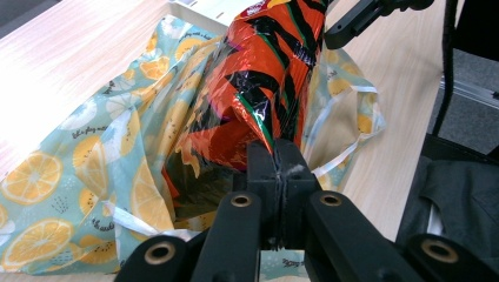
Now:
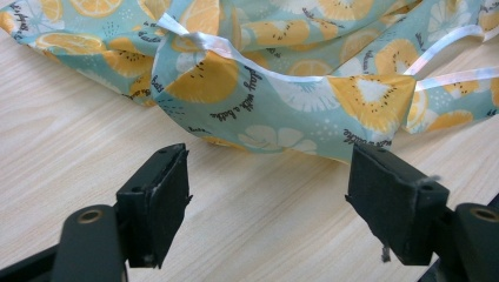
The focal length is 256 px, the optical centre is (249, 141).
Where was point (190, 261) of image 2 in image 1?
out of view
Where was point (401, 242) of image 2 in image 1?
on the gripper
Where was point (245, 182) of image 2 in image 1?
out of view
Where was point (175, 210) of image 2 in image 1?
on the gripper
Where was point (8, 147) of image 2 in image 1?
out of view
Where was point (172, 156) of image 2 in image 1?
on the gripper
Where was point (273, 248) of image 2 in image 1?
out of view
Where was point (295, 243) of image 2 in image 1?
out of view
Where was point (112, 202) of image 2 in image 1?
out of view
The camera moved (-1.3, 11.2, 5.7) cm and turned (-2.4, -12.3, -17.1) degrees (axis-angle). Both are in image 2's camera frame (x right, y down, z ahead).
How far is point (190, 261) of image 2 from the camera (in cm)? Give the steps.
Match in image 1: out of view, so can't triangulate
Depth ≈ 15.1 cm
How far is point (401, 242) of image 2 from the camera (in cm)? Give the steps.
Match in image 1: it moves with the camera, so can't triangulate
Depth ≈ 7.0 cm
